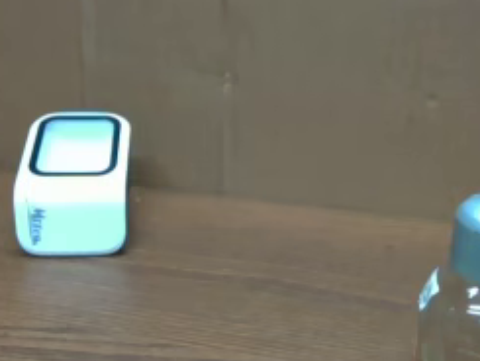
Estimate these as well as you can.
If arms enter from the left and right edges of the photo and the nearer arm always does the grasp, should the right arm take the white barcode scanner?
1. yes
2. no
2
Which side of the frame should the arm head for if it wants to touch the white barcode scanner: left or right?
1. left
2. right
1
